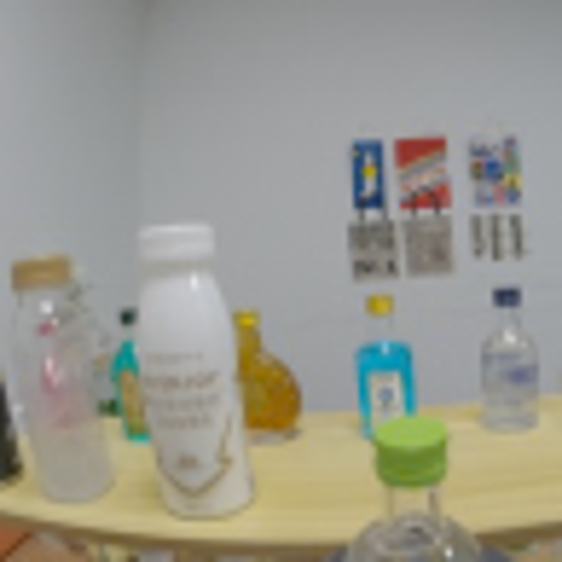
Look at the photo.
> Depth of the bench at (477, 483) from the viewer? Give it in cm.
24.0cm
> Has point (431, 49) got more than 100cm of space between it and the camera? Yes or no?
Yes
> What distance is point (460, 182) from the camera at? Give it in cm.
190.7cm
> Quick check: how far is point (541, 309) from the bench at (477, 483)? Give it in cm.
187.5cm
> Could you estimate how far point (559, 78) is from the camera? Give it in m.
1.789m
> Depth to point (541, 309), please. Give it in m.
1.859m
